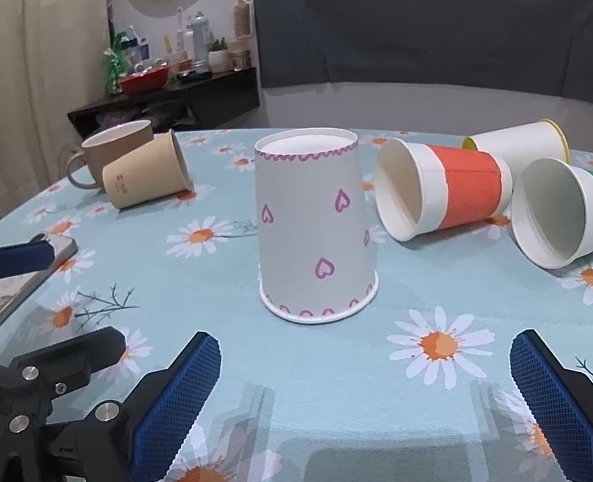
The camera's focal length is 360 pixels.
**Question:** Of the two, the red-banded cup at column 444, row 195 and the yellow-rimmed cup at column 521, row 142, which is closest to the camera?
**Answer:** The red-banded cup

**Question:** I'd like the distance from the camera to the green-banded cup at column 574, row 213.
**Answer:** Around 0.227m

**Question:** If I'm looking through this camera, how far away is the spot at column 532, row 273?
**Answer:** Around 0.202m

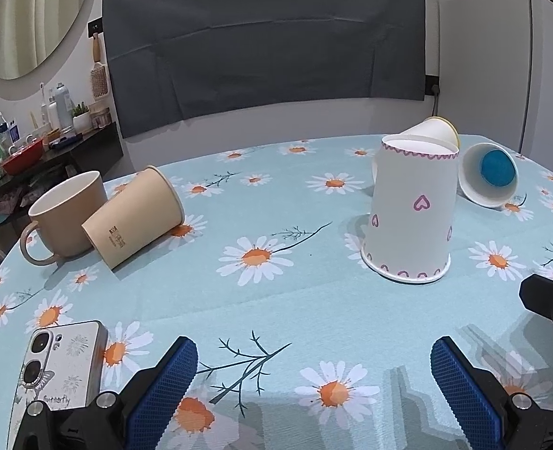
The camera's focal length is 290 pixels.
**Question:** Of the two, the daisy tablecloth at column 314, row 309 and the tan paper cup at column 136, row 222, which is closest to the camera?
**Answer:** The daisy tablecloth

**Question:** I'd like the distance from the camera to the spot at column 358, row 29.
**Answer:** Around 0.843m

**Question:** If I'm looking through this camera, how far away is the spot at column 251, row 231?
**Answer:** Around 0.269m

